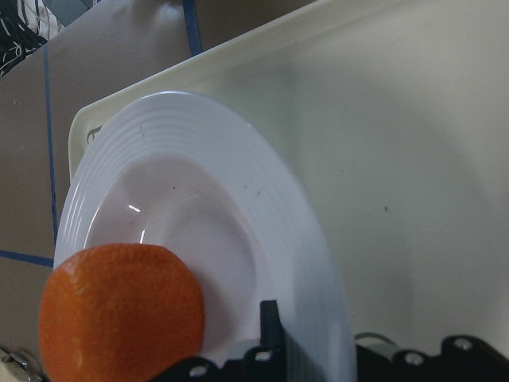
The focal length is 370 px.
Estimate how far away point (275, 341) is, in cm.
10.9
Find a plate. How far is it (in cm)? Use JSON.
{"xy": [179, 175], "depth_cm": 17.5}
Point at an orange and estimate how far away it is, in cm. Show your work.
Pixel: (121, 313)
Edges: (40, 312), (203, 312)
Apparent span = 203 - 40 = 163 px
Actual span: about 7.8 cm
Distance = focal length * actual span / apparent span = 370 * 7.8 / 163 = 17.7 cm
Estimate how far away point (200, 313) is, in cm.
19.2
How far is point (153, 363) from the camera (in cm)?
16.5
